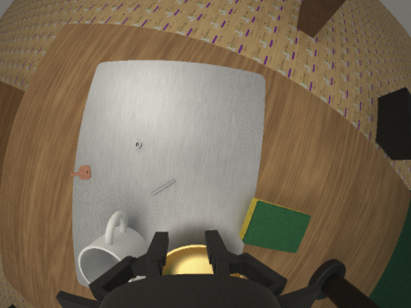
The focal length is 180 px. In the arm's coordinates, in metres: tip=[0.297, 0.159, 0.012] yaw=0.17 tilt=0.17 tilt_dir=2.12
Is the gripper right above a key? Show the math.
Key: at (83, 172)
Where the gripper would land: (190, 207)
Gap right in the picture ≈ -0.170 m
Gap up in the picture ≈ 0.052 m
Picture right, in the arm's axes = (cos(yaw), sin(yaw)) = (cos(0.17), sin(0.17)) = (0.986, 0.169)
Picture up, in the arm's axes = (-sin(yaw), cos(yaw)) = (-0.169, 0.986)
Move = gap right × picture right + gap up × picture up = -0.170 × (0.986, 0.169) + 0.052 × (-0.169, 0.986) = (-0.176, 0.023) m
Goal = tip + move = (0.297, 0.159) + (-0.176, 0.023) = (0.121, 0.182) m
Distance to move = √((-0.176)² + 0.023²) = 0.177 m
Lined up (within 0.02 m)? 0.177 ≥ 0.02, so no
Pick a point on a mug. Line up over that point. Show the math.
Mug: at (119, 248)
Where the gripper would land: (190, 207)
Gap right in the picture ≈ -0.085 m
Gap up in the picture ≈ -0.038 m
Picture right, in the arm's axes = (cos(yaw), sin(yaw)) = (cos(0.17), sin(0.17)) = (0.986, 0.169)
Picture up, in the arm's axes = (-sin(yaw), cos(yaw)) = (-0.169, 0.986)
Move = gap right × picture right + gap up × picture up = -0.085 × (0.986, 0.169) + (-0.038) × (-0.169, 0.986) = (-0.077, -0.052) m
Goal = tip + move = (0.297, 0.159) + (-0.077, -0.052) = (0.220, 0.107) m
Distance to move = √((-0.077)² + (-0.052)²) = 0.093 m
Already lined up (within 0.02 m)? 0.093 ≥ 0.02, so no
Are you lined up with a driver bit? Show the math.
Driver bit: at (162, 188)
Where the gripper would land: (190, 207)
Gap right in the picture ≈ -0.038 m
Gap up in the picture ≈ 0.029 m
Picture right, in the arm's axes = (cos(yaw), sin(yaw)) = (cos(0.17), sin(0.17)) = (0.986, 0.169)
Picture up, in the arm's axes = (-sin(yaw), cos(yaw)) = (-0.169, 0.986)
Move = gap right × picture right + gap up × picture up = -0.038 × (0.986, 0.169) + 0.029 × (-0.169, 0.986) = (-0.042, 0.022) m
Goal = tip + move = (0.297, 0.159) + (-0.042, 0.022) = (0.255, 0.181) m
Distance to move = √((-0.042)² + 0.022²) = 0.047 m
Lined up (within 0.02 m)? 0.047 ≥ 0.02, so no
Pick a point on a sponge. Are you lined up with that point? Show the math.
Sponge: at (274, 226)
Where the gripper would land: (190, 207)
Gap right in the picture ≈ 0.112 m
Gap up in the picture ≈ -0.026 m
Picture right, in the arm's axes = (cos(yaw), sin(yaw)) = (cos(0.17), sin(0.17)) = (0.986, 0.169)
Picture up, in the arm's axes = (-sin(yaw), cos(yaw)) = (-0.169, 0.986)
Move = gap right × picture right + gap up × picture up = 0.112 × (0.986, 0.169) + (-0.026) × (-0.169, 0.986) = (0.115, -0.007) m
Goal = tip + move = (0.297, 0.159) + (0.115, -0.007) = (0.412, 0.152) m
Distance to move = √(0.115² + (-0.007)²) = 0.115 m
Lined up (within 0.02 m)? 0.115 ≥ 0.02, so no
